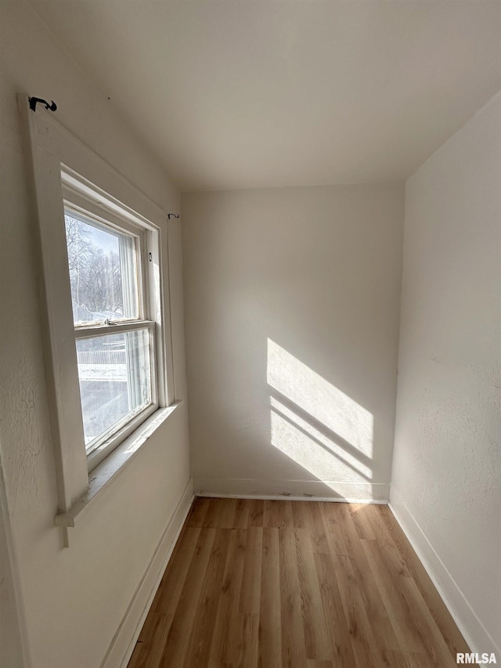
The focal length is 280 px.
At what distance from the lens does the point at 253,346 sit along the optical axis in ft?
6.77

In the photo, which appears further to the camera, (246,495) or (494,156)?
(246,495)

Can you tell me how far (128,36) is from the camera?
864mm

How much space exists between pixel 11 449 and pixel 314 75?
1520 millimetres

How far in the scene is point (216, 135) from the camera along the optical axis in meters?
1.37

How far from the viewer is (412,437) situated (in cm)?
179

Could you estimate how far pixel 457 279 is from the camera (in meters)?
1.37

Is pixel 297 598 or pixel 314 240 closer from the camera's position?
pixel 297 598

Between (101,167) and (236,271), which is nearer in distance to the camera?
(101,167)

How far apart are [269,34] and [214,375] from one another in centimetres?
180

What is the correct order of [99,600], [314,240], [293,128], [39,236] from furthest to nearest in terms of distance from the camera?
[314,240] > [293,128] > [99,600] > [39,236]

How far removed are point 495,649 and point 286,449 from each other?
4.23 ft

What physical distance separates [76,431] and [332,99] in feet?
5.20

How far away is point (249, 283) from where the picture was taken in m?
2.02

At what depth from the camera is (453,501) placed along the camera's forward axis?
1388 mm

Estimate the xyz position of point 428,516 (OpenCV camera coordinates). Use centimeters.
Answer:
(103, 105, 160)

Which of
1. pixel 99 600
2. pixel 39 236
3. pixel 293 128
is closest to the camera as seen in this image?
pixel 39 236

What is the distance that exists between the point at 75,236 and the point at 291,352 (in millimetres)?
1465

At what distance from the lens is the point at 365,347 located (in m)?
2.00

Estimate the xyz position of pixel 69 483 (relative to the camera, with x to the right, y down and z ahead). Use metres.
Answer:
(-0.58, 0.48, 0.89)

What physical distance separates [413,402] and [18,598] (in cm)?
198

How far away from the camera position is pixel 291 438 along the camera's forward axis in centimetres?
211

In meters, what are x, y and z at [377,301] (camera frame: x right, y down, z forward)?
(0.90, -0.23, 1.97)
